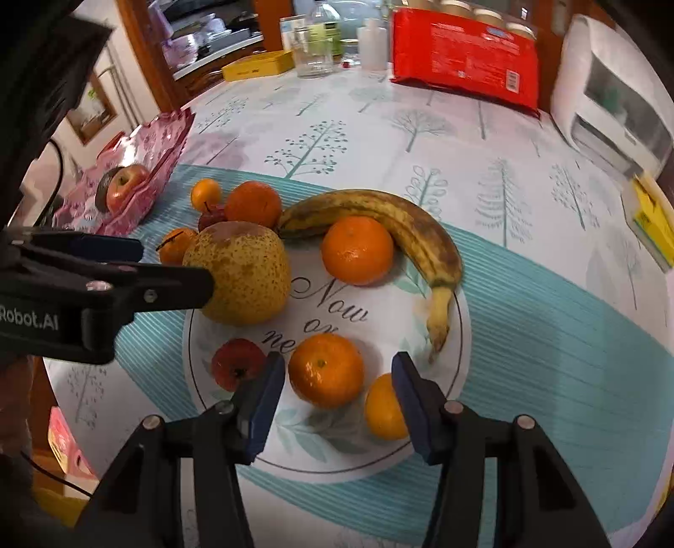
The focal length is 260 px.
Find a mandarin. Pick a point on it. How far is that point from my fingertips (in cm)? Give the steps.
Where the fingertips would meet: at (340, 361), depth: about 12.9 cm
Mandarin: at (326, 369), depth: about 11.9 cm
Forward = object depth - fingertip depth = 11.9 - 12.9 = -1.0 cm
Right of the fingertips: about -0.6 cm
Down from the fingertips: about 0.1 cm
Total distance = sqrt(forward^2 + right^2 + down^2) = sqrt((-1.0)^2 + (-0.6)^2 + 0.1^2) = 1.2 cm
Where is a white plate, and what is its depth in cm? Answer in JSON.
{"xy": [337, 459], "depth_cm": 12.7}
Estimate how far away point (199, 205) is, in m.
0.20
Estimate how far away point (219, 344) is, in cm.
16.4
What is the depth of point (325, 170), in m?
0.23
